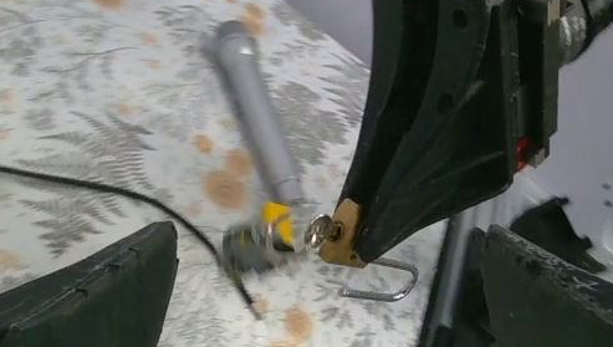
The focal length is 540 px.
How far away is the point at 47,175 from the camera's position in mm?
421

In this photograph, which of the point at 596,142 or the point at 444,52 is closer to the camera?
the point at 444,52

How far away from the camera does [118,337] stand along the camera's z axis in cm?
11.1

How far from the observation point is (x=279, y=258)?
0.49m

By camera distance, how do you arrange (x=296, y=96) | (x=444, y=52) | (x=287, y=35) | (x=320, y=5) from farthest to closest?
(x=320, y=5) → (x=287, y=35) → (x=296, y=96) → (x=444, y=52)

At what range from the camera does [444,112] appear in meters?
0.21

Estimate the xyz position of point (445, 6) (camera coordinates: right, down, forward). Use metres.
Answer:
(0.052, -0.062, 0.195)

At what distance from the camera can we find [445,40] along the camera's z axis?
0.20m

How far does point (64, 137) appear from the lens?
1.497ft

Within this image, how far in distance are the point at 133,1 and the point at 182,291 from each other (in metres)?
0.35

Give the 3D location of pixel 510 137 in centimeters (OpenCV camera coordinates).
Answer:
(8.6, -1.5, 22.0)

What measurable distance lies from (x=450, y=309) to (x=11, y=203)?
41.5cm

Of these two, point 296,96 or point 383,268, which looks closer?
point 383,268

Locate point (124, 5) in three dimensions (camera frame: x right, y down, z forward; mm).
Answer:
(-201, -187, 600)

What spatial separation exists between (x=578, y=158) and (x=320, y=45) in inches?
16.89

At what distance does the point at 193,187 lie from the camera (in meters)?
0.49

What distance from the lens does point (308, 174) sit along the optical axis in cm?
58.1

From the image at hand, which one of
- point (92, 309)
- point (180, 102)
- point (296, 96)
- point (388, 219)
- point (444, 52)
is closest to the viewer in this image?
point (92, 309)

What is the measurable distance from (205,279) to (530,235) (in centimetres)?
30.4

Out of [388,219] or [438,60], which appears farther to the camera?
[388,219]

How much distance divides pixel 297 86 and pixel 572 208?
0.35 metres

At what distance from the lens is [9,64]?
47.4 centimetres
